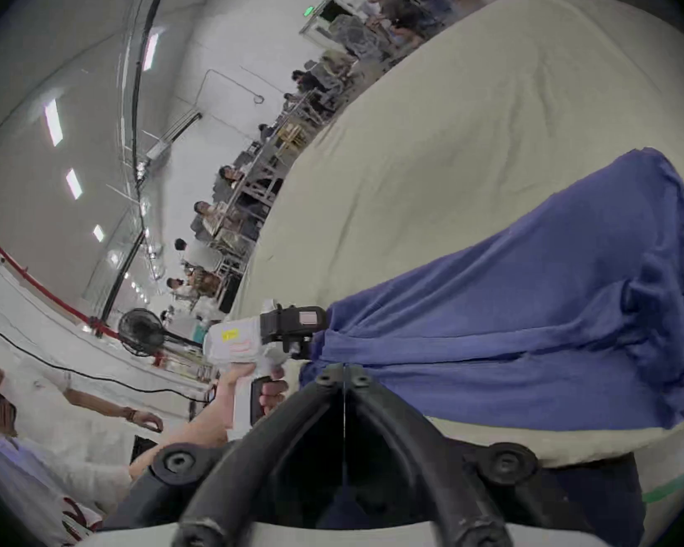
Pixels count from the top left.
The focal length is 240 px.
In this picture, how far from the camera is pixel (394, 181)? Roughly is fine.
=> 18in.
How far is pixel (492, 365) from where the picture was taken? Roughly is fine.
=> 7in.
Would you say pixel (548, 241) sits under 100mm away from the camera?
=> No.
